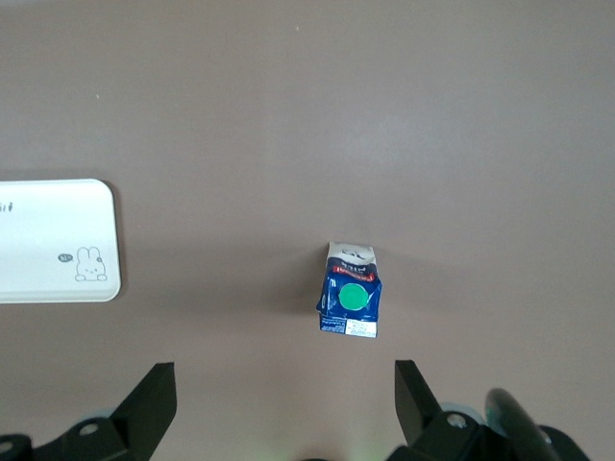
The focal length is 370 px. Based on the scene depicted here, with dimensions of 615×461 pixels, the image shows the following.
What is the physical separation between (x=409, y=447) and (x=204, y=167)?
0.611 meters

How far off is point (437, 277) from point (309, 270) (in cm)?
22.3

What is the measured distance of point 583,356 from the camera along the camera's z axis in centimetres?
65.4

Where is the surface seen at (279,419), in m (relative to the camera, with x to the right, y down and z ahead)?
(-0.058, 0.353, 0.696)

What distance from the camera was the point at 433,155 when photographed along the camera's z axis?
0.621 meters

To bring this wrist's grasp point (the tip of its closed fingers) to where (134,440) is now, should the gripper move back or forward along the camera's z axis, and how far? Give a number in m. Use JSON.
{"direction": "back", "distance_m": 0.048}

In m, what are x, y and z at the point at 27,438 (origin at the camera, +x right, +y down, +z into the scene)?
(-0.081, 0.059, 0.106)

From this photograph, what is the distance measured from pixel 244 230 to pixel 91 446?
0.562 m

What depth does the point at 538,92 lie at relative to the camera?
0.601 meters

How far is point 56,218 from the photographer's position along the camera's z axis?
65.7 cm

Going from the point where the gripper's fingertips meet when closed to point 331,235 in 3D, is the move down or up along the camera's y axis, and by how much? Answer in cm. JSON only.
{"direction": "up", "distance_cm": 5.3}

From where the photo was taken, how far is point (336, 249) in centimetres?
60.6

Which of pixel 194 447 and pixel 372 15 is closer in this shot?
pixel 372 15

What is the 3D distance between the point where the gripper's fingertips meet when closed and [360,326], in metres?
0.314

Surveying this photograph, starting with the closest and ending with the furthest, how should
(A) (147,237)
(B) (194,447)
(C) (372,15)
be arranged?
(C) (372,15) → (A) (147,237) → (B) (194,447)

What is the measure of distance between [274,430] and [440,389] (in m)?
0.319

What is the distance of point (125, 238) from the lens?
663mm

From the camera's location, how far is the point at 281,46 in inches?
24.03

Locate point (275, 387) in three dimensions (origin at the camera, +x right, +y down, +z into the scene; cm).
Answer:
(-6.4, 28.9, 68.8)

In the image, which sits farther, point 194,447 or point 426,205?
point 194,447

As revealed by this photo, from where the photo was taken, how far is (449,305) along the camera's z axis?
0.653 metres

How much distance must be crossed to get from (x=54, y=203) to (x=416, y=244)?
64.2cm

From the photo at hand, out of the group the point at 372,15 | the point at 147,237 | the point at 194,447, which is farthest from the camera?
the point at 194,447

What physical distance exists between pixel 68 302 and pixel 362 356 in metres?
0.551

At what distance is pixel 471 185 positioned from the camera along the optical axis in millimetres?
625

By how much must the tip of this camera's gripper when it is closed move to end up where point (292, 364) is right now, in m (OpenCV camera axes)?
(-0.021, 0.183, 0.517)
